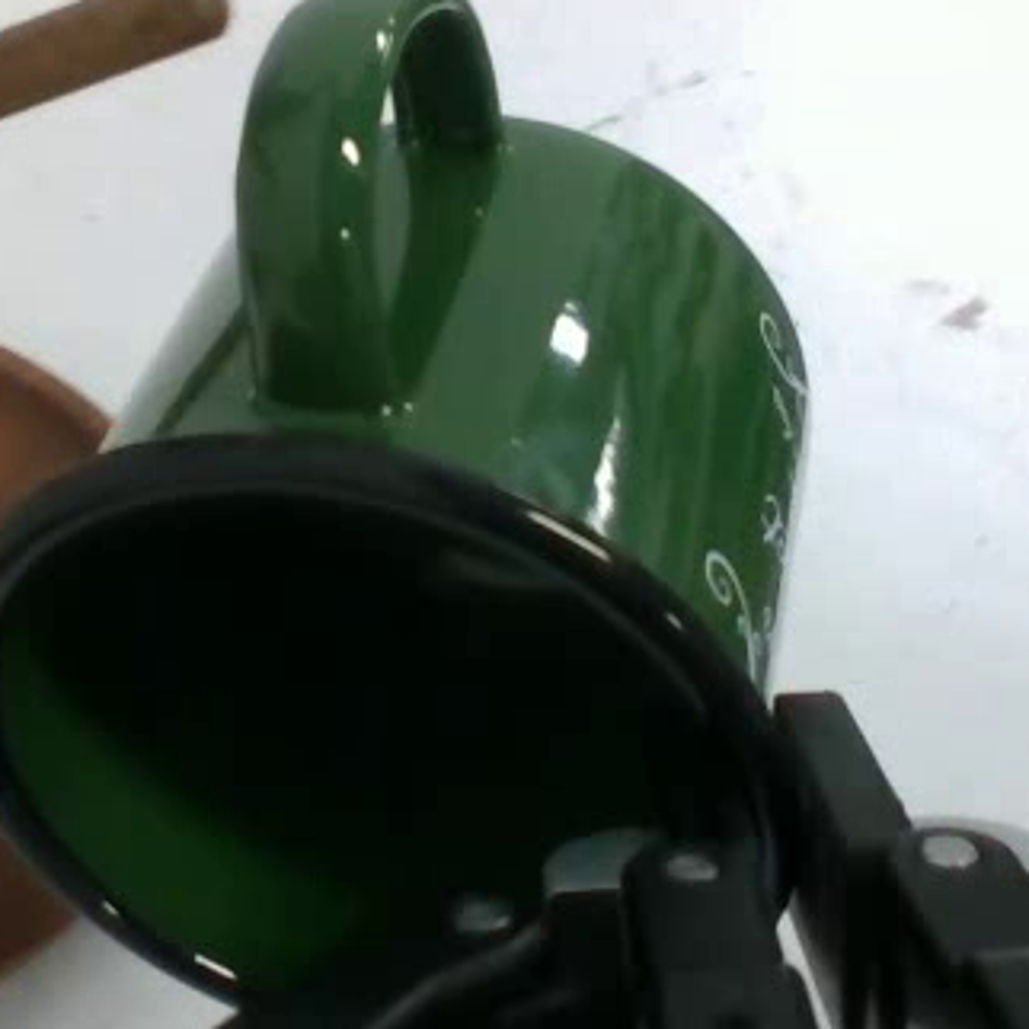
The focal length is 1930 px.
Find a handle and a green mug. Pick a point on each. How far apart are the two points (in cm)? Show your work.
Handle: pixel (305, 372), depth ~ 16.2 cm
Green mug: pixel (455, 493), depth ~ 16.0 cm
Difference in the image plane ~ 1.6 cm
Depth difference = 16.2 - 16.0 = 0.2 cm
Distance = sqrt(difference in the image plane**2 + depth difference**2) = sqrt(1.6**2 + 0.2**2) = 1.6 cm
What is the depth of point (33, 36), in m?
0.229
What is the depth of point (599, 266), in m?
0.194
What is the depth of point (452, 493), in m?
0.160
